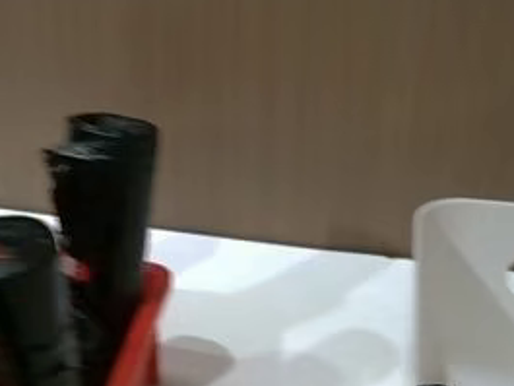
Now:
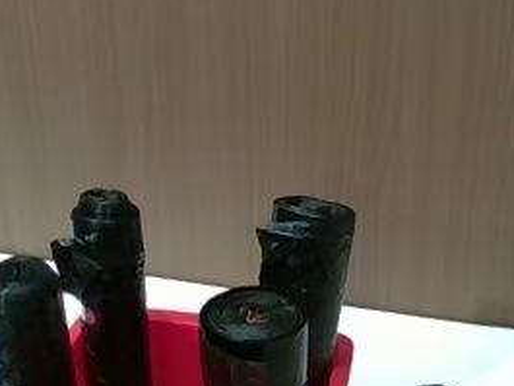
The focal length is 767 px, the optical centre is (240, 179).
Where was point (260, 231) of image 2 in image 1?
[49, 153]
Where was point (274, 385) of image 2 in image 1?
[16, 329]
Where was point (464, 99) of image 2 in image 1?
[307, 7]
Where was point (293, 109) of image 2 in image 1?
[126, 19]
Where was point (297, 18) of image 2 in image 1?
out of view
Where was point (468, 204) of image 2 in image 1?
[314, 122]
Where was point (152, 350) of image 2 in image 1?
out of view
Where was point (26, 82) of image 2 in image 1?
out of view
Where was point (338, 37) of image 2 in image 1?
out of view
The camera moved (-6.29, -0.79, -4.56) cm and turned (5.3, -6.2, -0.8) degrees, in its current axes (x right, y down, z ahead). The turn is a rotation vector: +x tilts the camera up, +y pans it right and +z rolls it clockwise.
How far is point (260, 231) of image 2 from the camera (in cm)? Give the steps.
In image 1: (49, 153)
Lens distortion: small
Corrected for the turn = (49, 153) rotated by (-5.3, 6.2, 0.8) degrees = (135, 222)
Shift in x = 135 - 260 = -125 px
Pixels from centre = 135 - 240 = -105 px
Depth = (focal length * move right - pixels from centre * move ahead) / shift = (767 * (-6.29) - (-105) * (-4.56)) / (-125) = (-4824.43 - 478.8) / (-125) = -5303.23 / (-125) = 42.4 cm
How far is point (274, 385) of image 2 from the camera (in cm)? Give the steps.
In image 1: (16, 329)
Lens distortion: small
Corrected for the turn = (16, 329) rotated by (-5.3, 6.2, 0.8) degrees = (97, 397)
Shift in x = 97 - 274 = -177 px
Pixels from centre = 97 - 240 = -143 px
Depth = (focal length * move right - pixels from centre * move ahead) / shift = (767 * (-6.29) - (-143) * (-4.56)) / (-177) = (-4824.43 - 652.08) / (-177) = -5476.51 / (-177) = 30.9 cm
